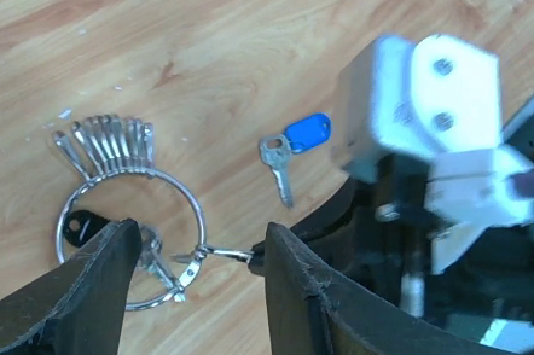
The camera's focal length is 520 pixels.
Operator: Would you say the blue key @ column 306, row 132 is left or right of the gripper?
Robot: right
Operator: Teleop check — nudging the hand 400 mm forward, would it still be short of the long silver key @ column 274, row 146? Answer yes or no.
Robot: no
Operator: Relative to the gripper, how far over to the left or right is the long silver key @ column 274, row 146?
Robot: right 54 mm
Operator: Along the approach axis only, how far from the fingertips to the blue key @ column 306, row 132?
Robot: 186 mm
